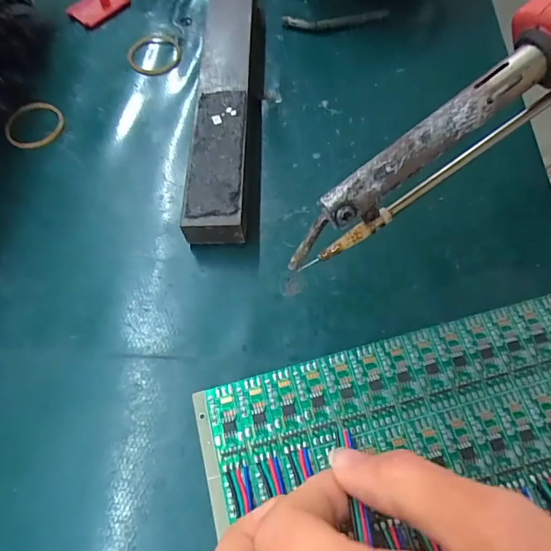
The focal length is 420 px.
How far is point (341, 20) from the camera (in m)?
0.27
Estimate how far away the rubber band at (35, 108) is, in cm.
24.4
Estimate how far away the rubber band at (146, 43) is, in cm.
27.1
